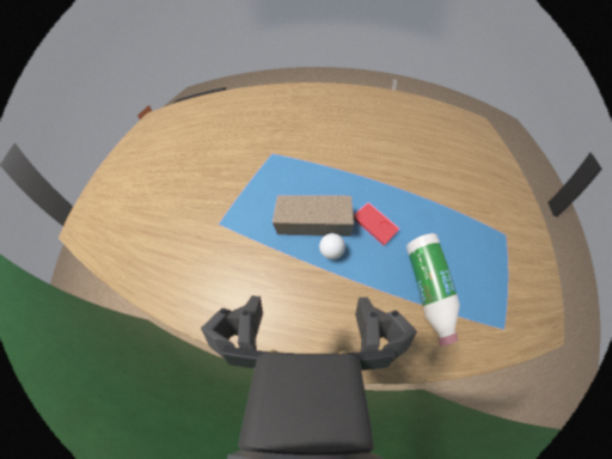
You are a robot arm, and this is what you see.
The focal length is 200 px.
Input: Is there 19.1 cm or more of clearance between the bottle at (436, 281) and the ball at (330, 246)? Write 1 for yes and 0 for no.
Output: 0
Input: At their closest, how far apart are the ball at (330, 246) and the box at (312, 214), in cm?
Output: 0.9
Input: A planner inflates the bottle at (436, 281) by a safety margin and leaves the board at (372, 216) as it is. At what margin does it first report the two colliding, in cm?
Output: 3.3
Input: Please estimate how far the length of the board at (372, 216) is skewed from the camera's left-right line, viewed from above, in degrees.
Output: 50
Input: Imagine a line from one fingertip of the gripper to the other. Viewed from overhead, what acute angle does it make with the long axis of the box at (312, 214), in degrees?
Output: 3
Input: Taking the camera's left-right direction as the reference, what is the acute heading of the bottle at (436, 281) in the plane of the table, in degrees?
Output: 84
